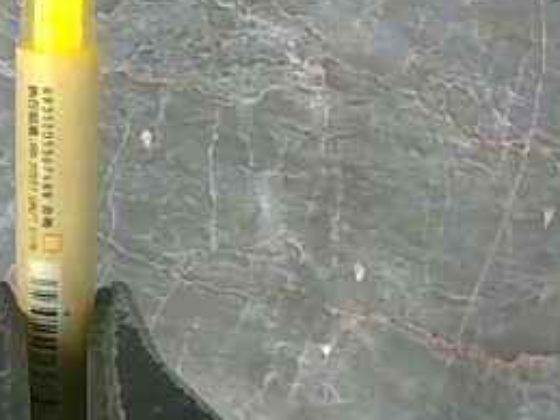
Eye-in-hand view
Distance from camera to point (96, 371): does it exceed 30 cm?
no
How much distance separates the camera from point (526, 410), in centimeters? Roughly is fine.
28
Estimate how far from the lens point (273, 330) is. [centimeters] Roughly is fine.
27
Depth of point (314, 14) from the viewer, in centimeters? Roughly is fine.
29
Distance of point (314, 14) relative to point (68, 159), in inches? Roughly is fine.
7
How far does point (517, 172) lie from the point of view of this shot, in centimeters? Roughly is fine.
29
